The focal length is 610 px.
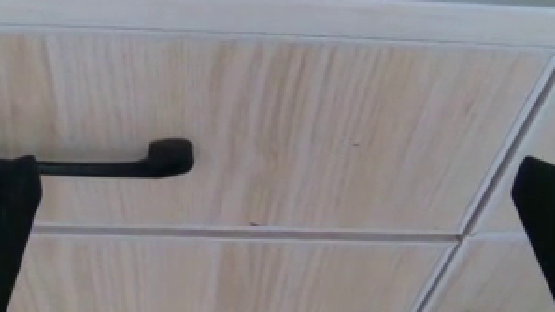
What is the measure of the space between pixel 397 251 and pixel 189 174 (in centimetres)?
13.7

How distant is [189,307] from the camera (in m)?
0.380

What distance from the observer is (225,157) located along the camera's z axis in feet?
0.970

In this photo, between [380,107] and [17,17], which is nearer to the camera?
[17,17]

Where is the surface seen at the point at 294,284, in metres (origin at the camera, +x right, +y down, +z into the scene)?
(0.010, 0.081, 0.375)

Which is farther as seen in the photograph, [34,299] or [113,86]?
[34,299]

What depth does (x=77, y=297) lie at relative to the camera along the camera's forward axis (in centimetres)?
36.4

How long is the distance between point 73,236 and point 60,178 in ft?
0.144

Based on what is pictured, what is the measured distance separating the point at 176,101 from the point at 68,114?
49 millimetres

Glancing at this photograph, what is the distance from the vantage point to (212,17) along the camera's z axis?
0.244m

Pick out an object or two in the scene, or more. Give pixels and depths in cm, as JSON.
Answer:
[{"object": "drawer handle", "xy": [99, 170], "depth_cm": 27.6}]

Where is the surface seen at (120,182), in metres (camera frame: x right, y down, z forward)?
(-0.078, 0.013, 0.300)

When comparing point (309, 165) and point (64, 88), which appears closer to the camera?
point (64, 88)

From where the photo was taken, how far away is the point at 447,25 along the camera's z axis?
0.260 m

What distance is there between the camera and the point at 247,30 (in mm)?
249

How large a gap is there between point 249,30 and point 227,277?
167 mm

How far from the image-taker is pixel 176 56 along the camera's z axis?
0.254m

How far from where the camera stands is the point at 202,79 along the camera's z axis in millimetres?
263
